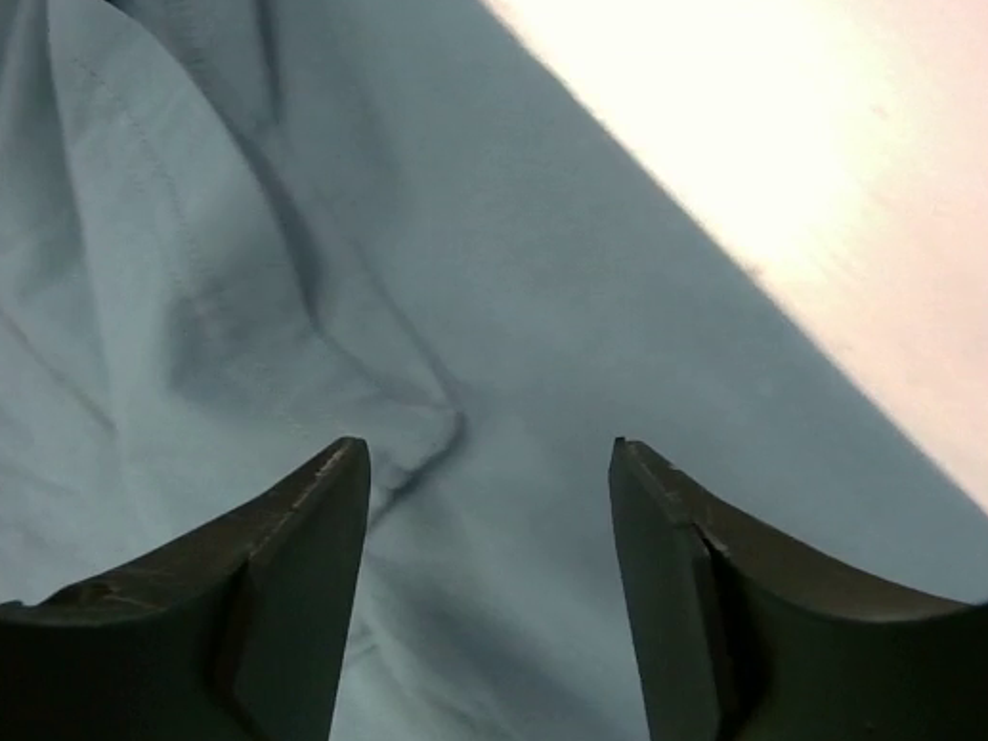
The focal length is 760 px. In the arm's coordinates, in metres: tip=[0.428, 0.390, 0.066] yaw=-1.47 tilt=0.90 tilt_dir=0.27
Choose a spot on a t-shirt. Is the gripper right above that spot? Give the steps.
T-shirt: at (239, 199)
Where the gripper would land: (530, 434)
Offset right in the picture ~ -0.081 m
Offset up in the picture ~ 0.064 m
Picture right, in the arm's axes = (cos(yaw), sin(yaw)) = (cos(-1.47), sin(-1.47)) = (0.101, -0.995)
Picture up, in the arm's axes = (-sin(yaw), cos(yaw)) = (0.995, 0.101)
Move = offset right * picture right + offset up * picture up = -0.081 * (0.101, -0.995) + 0.064 * (0.995, 0.101) = (0.055, 0.087) m
Target = tip + move = (0.428, 0.390) + (0.055, 0.087) = (0.483, 0.477) m
Length of the move = sqrt(0.055**2 + 0.087**2) = 0.103 m
Lined up (within 0.02 m)? 0.103 >= 0.02, so no
